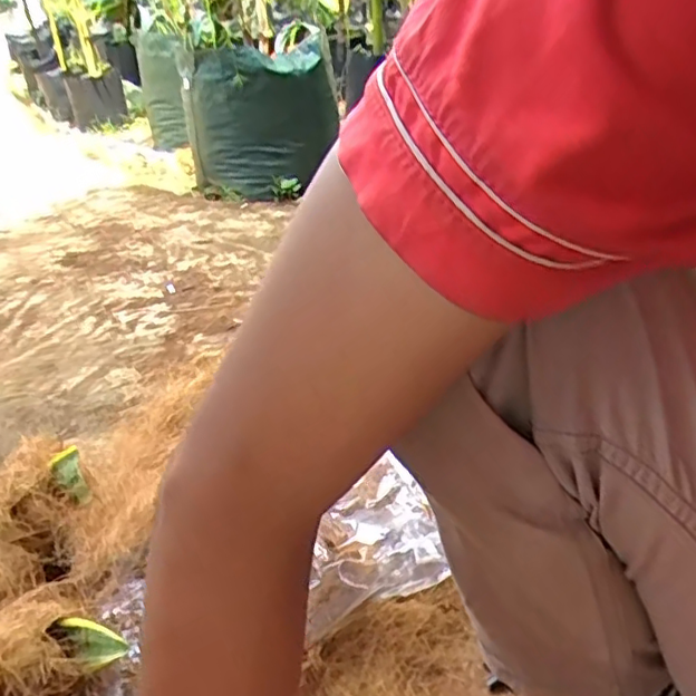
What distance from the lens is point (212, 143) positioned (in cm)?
170.7

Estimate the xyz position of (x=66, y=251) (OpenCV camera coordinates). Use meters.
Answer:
(-0.673, -0.231, 1.643)

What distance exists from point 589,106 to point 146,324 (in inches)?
46.97

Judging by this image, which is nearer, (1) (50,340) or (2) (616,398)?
(2) (616,398)

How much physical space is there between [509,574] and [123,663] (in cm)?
36.1

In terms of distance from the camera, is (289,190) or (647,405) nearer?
(647,405)

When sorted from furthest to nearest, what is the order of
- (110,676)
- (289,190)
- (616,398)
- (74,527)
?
(289,190) → (74,527) → (110,676) → (616,398)

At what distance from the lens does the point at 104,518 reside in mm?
672

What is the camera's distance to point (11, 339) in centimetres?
126.3

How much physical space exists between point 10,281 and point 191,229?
1.362 ft

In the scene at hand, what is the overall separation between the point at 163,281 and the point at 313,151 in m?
0.701

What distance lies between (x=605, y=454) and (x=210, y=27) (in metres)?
2.172

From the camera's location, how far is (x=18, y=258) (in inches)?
65.74

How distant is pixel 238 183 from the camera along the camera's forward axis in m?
1.811

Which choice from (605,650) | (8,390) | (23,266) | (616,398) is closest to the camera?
(616,398)

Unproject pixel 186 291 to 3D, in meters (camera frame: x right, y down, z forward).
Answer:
(-0.325, -0.114, 1.386)

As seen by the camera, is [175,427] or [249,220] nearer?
[175,427]

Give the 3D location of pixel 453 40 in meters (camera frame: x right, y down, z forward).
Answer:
(0.029, -0.084, 0.189)

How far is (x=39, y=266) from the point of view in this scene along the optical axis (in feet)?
5.257

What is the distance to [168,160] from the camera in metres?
2.217

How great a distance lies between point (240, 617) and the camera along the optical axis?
273 millimetres

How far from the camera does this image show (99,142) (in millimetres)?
2631

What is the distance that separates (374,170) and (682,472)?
16.4 centimetres
